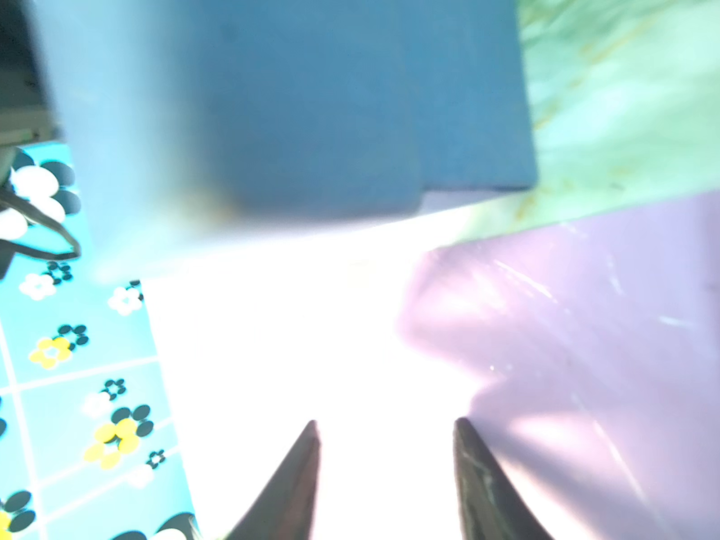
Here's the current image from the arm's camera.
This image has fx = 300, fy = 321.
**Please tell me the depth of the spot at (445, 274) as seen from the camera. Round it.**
4 inches, roughly.

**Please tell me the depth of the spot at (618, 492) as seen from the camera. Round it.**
3 inches, roughly.

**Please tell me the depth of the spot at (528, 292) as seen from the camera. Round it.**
3 inches, roughly.

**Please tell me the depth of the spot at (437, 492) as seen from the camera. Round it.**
4 inches, roughly.

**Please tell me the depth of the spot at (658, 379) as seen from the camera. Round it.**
2 inches, roughly.

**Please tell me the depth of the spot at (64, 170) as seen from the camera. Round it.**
23 inches, roughly.

